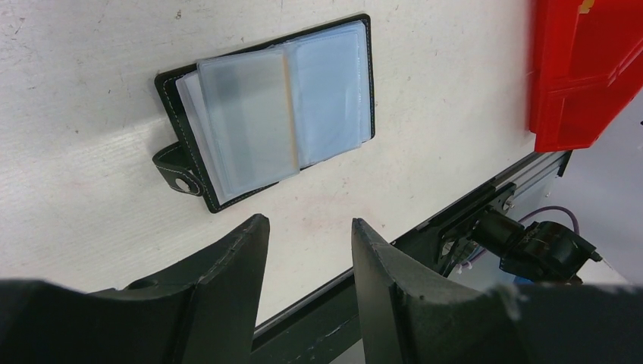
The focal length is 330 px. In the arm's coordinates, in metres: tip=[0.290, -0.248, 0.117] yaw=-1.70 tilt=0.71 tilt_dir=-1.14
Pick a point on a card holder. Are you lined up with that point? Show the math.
Card holder: pixel (239, 155)
Where the gripper would land, going straight down: (226, 149)
Gap right in the picture ≈ 0.009 m
Gap up in the picture ≈ -0.008 m
Picture right, in the arm's axes = (cos(yaw), sin(yaw)) = (cos(-1.70), sin(-1.70)) = (-0.129, -0.992)
Picture up, in the arm's axes = (-sin(yaw), cos(yaw)) = (0.992, -0.129)
Move = gap right × picture right + gap up × picture up = 0.009 × (-0.129, -0.992) + (-0.008) × (0.992, -0.129) = (-0.009, -0.008) m
Goal = tip + move = (0.290, -0.248) + (-0.009, -0.008) = (0.281, -0.256) m
Distance to move = √((-0.009)² + (-0.008)²) = 0.012 m
Lined up (within 0.02 m)? 0.012 < 0.02, so yes
